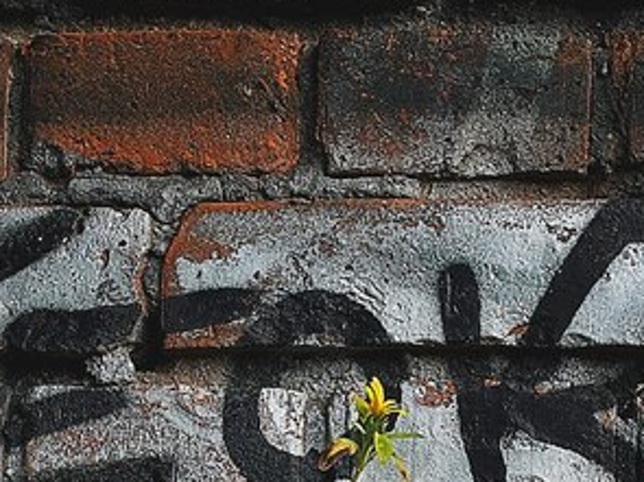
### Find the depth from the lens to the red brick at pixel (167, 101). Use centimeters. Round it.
Approx. 102 cm.

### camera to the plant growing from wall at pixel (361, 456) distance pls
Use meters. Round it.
Approx. 0.97 m.

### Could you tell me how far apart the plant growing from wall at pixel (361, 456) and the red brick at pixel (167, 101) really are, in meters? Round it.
Approx. 0.18 m.

